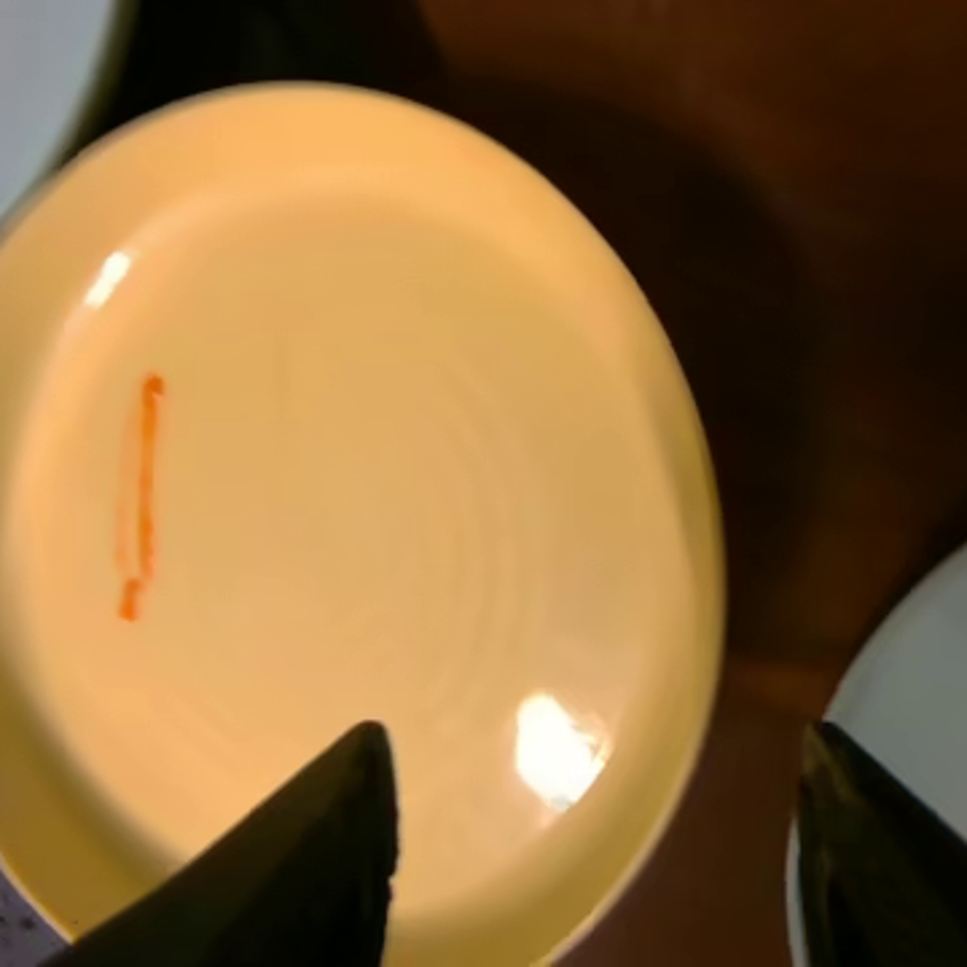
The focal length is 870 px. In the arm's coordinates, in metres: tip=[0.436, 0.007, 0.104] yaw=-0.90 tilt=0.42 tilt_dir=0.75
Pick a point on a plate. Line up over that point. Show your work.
Plate: at (310, 479)
Where the gripper would land: (600, 651)
Gap right in the image ≈ -0.064 m
Gap up in the image ≈ 0.033 m
Image right, in the arm's axes = (cos(yaw), sin(yaw)) = (cos(-0.90), sin(-0.90)) = (0.622, -0.783)
Image up, in the arm's axes = (-sin(yaw), cos(yaw)) = (0.783, 0.622)
Move = gap right × image right + gap up × image up = -0.064 × (0.622, -0.783) + 0.033 × (0.783, 0.622) = (-0.014, 0.071) m
New position = tip + move = (0.436, 0.007) + (-0.014, 0.071) = (0.422, 0.078) m
Distance to move = √((-0.014)² + 0.071²) = 0.072 m
Already lined up (within 0.02 m)? 0.072 ≥ 0.02, so no
